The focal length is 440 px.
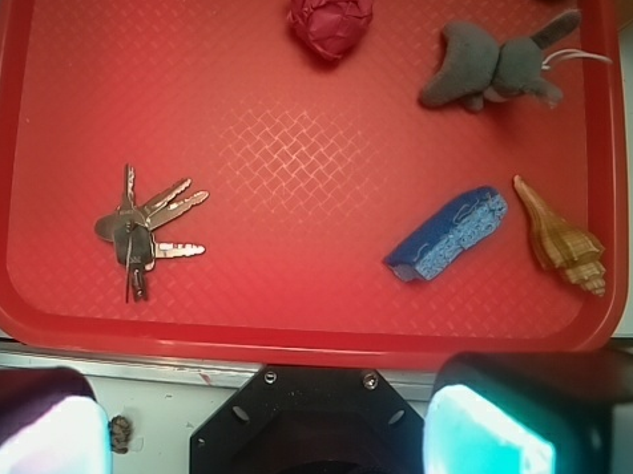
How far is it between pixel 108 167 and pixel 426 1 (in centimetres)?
26.5

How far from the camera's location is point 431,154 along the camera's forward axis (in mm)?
325

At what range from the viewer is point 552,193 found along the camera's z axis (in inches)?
13.11

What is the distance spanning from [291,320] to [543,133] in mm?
230

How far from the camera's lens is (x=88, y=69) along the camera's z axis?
11.64 inches

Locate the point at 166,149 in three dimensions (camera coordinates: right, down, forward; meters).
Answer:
(-0.105, -0.063, 0.300)

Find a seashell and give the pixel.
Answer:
(563, 238)

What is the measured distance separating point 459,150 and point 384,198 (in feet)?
0.215

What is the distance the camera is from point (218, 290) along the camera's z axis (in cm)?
29.7

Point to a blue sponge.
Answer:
(447,233)

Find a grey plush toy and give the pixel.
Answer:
(494, 64)

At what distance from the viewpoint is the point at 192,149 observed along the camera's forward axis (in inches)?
11.91

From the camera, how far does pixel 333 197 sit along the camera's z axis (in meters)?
0.314

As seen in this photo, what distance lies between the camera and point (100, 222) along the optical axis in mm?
290

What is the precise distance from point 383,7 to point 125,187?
23.1cm

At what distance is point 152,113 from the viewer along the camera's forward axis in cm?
30.0

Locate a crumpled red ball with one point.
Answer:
(330, 17)

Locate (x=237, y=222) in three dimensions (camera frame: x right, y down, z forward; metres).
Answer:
(-0.054, -0.010, 0.303)

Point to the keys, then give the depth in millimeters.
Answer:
(144,235), 290 millimeters
